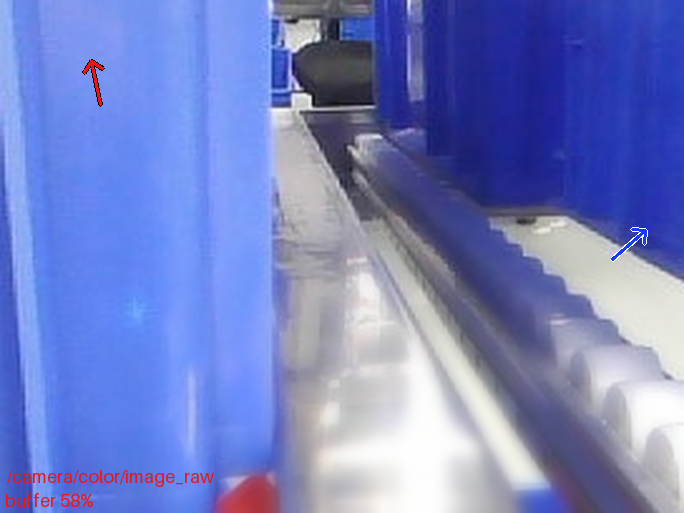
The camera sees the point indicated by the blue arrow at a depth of 0.503 meters.
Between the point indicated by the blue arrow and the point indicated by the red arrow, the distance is 0.351 meters.
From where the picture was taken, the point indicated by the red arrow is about 0.190 meters away.
